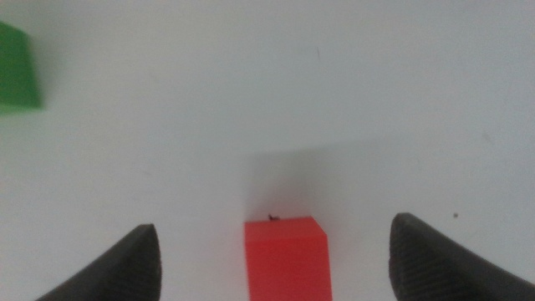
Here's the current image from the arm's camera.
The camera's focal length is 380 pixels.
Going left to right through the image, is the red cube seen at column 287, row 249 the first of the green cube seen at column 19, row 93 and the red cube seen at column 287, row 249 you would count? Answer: no
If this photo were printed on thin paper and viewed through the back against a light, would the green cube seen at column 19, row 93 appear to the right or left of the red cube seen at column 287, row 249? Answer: right
